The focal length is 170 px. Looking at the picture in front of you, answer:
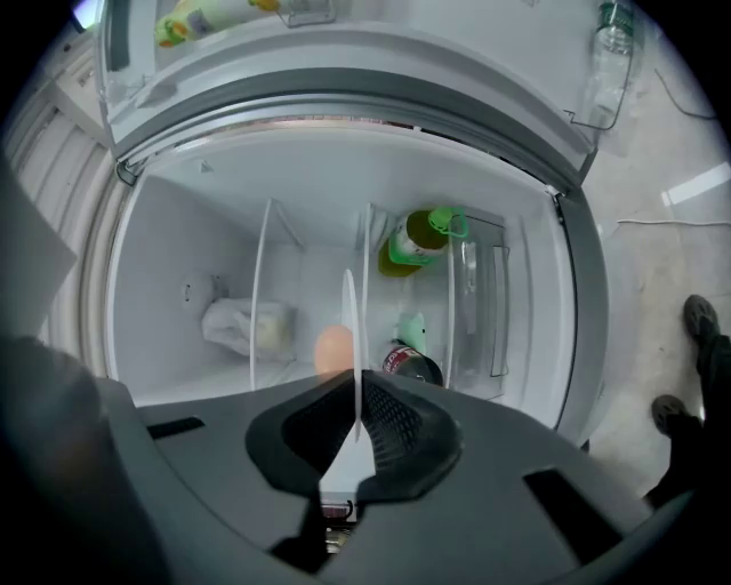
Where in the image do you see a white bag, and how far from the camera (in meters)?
[246, 326], 0.376 meters

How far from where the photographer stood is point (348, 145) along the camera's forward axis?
0.630 ft

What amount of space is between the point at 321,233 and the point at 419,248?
29.4 cm

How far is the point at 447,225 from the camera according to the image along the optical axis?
27.7 cm

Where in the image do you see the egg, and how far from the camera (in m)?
(332, 347), 0.145 m

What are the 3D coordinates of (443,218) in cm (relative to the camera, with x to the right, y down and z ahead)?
(13.4, -12.4, 27.0)

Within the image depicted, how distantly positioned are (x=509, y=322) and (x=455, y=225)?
0.243 meters

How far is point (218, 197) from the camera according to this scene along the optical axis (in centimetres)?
27.1

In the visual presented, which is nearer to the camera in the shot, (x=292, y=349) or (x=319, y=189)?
(x=319, y=189)

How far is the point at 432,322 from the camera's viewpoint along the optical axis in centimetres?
58.5

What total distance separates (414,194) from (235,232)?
1.662 feet

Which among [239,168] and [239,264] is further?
[239,264]

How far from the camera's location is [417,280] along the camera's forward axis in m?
0.588

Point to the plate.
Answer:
(352, 330)

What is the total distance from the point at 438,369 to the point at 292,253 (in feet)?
1.826

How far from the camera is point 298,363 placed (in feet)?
1.717

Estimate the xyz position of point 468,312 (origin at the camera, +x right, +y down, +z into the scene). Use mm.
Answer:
(201, 42, 306)

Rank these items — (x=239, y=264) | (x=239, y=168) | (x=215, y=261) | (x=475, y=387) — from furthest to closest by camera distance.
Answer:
(x=239, y=264)
(x=215, y=261)
(x=475, y=387)
(x=239, y=168)

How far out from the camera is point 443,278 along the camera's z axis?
0.595 meters

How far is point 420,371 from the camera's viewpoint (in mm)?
303
